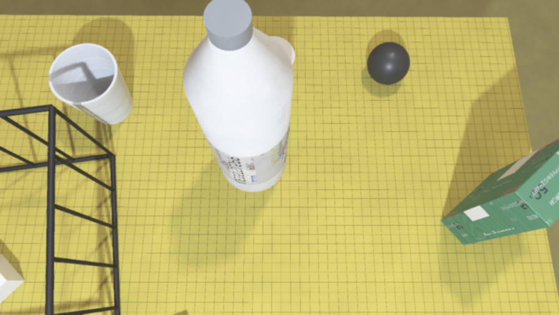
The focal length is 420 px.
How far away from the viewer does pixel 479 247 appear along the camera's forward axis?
52.8cm

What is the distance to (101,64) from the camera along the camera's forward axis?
1.749 feet

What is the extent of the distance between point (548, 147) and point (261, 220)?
1.072 ft

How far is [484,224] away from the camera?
45.1 centimetres

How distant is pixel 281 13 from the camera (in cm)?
138.6

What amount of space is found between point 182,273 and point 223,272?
50 mm

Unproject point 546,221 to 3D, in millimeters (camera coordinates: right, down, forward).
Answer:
(230, 55, 362)

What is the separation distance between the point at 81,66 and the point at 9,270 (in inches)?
10.24

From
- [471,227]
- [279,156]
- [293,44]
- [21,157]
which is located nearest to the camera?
[279,156]

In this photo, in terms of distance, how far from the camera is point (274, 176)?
511 millimetres

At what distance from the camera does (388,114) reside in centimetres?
57.8

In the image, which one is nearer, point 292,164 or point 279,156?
point 279,156

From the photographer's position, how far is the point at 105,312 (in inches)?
19.75

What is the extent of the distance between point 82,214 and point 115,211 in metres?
0.097

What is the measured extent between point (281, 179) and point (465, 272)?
254 millimetres

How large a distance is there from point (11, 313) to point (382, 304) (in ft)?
1.452

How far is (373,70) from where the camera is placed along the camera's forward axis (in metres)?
0.557

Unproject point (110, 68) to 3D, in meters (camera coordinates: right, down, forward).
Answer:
(-0.216, -0.113, 0.537)

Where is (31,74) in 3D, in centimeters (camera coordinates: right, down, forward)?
(-34.9, -11.6, 59.2)

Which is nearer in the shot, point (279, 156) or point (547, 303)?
point (279, 156)

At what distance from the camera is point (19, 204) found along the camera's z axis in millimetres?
539

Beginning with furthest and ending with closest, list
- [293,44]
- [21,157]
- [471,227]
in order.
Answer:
[293,44] > [21,157] > [471,227]

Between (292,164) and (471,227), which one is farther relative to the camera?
(292,164)
